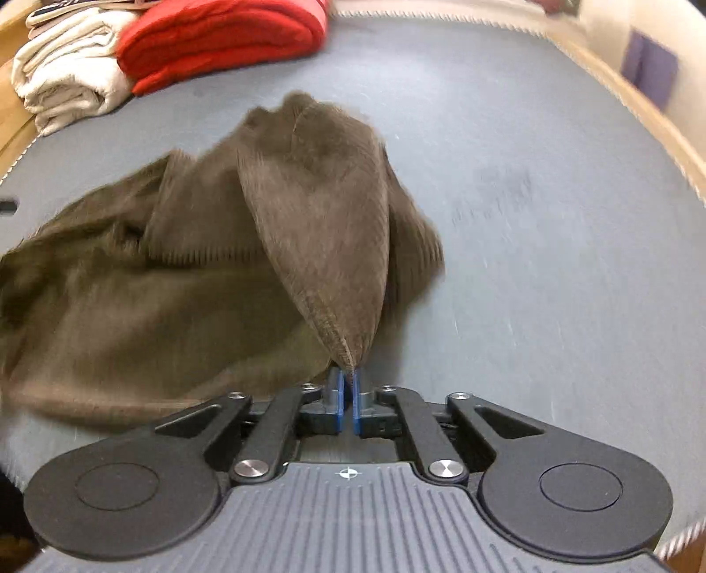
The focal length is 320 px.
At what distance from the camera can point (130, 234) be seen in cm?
33.3

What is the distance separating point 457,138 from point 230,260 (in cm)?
36.4

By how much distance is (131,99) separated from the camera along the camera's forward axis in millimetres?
726

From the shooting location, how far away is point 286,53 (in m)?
0.680

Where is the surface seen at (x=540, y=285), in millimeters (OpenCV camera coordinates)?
(190, -7, 298)

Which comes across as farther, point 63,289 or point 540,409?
point 63,289

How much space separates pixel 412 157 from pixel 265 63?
581 mm

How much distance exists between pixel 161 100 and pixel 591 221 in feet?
3.131

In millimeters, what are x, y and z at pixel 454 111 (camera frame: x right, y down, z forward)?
(177, -308, 492)

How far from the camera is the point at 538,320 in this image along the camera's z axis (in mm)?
279

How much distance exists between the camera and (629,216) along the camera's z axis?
0.343 metres

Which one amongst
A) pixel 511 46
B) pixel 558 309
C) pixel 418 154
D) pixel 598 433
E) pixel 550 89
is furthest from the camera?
pixel 511 46

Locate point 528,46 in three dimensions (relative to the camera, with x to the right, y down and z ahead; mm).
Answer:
(592, -820, 764)

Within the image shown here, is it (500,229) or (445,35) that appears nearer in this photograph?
(500,229)

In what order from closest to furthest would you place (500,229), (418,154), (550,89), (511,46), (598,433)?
(598,433), (500,229), (418,154), (550,89), (511,46)

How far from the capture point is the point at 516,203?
0.361 metres

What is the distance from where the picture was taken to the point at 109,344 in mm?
274

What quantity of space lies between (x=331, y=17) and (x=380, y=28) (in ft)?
0.940

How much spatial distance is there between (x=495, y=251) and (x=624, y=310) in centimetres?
16.6

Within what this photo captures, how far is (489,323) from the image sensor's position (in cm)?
28.3

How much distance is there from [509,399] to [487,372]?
0.100 ft

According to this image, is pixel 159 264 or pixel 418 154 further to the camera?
pixel 418 154

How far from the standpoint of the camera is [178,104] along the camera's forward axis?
2.046 ft
